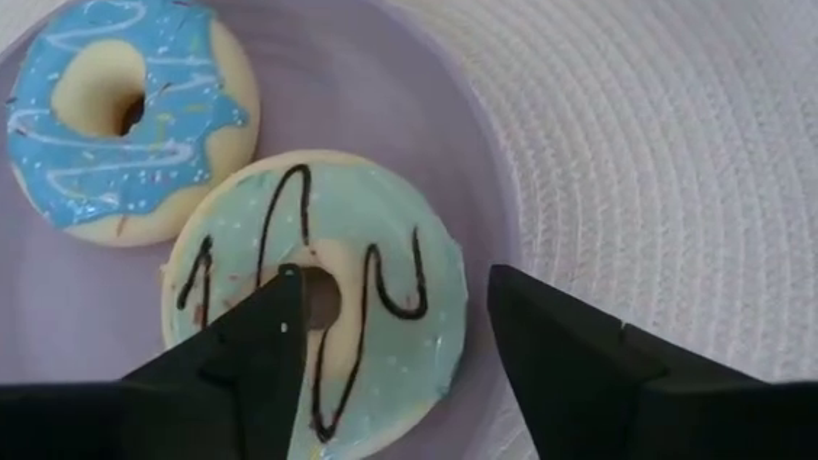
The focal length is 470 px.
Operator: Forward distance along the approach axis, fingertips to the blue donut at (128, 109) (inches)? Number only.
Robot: 1.6
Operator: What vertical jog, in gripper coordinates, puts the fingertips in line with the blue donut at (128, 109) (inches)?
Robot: up by 1.3
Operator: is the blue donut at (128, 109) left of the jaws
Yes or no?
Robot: Yes.
